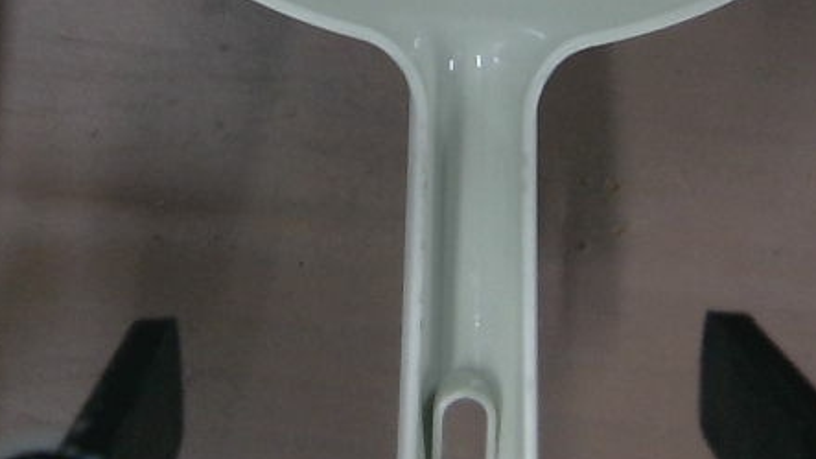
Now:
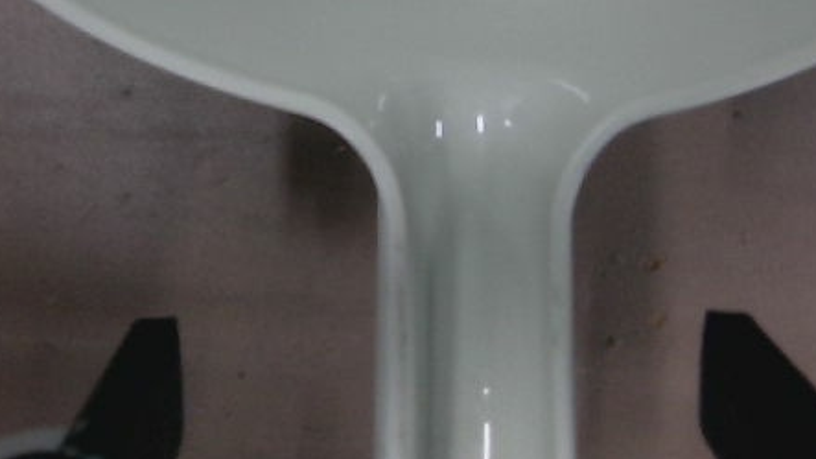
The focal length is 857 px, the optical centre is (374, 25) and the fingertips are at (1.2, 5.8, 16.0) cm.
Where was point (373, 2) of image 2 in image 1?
out of view
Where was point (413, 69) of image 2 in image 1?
[436, 20]
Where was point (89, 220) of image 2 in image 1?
[192, 142]
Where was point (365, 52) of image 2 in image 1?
[402, 10]
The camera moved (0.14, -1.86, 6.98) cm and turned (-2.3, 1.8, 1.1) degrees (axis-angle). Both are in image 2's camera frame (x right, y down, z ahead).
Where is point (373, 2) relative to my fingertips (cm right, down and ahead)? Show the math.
Same point in image 1: out of view, so can't triangulate
Depth by eye ≈ 18.2 cm
Right of the camera = (x - centre x) × depth / focal length = (373 - 374) × 18.2 / 857 = 0.0 cm
Down from the camera = (y - centre y) × depth / focal length = (2 - 25) × 18.2 / 857 = -0.5 cm
Offset = (right, down, depth) - fingertips = (0.0, -0.5, 18.2) - (1.2, 5.8, 16.0) = (-1.2, -6.3, 2.2) cm
Between the fingers? no
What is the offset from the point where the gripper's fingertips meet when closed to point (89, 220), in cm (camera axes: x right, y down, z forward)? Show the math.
Same point in image 1: (192, 142)
Lens distortion: small
With the camera's turn undone = (192, 142) rotated by (2.3, -1.8, -1.1) degrees = (167, 112)
Disparity in y = 112 - 220 = -108 px
Pixels from centre = 112 - 25 = 87 px
Depth = (focal length × move down - pixels from centre × move ahead) / disparity = (857 × (-1.86) - 87 × 6.98) / (-108) = (-1594.02 - 607.26) / (-108) = -2201.28 / (-108) = 20.4 cm
Right of the camera = (x - centre x) × depth / focal length = (89 - 374) × 20.4 / 857 = -6.8 cm
Down from the camera = (y - centre y) × depth / focal length = (220 - 25) × 20.4 / 857 = 4.6 cm
Offset = (right, down, depth) - fingertips = (-6.8, 4.6, 20.4) - (1.2, 5.8, 16.0) = (-8.0, -1.2, 4.4) cm
Between the fingers? no
